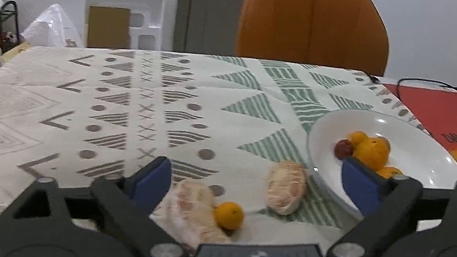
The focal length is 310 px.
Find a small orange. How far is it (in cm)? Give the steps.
Location: (229, 216)
Opposite edges: (214, 216), (244, 216)
Span in pixels = 244 − 214 = 30 px
Physical span ≈ 2.5 cm
Distance = focal length × physical span / span in pixels = 310 × 2.5 / 30 = 25.8 cm
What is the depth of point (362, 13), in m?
0.871
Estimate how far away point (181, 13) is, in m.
1.663
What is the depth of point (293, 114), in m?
0.431
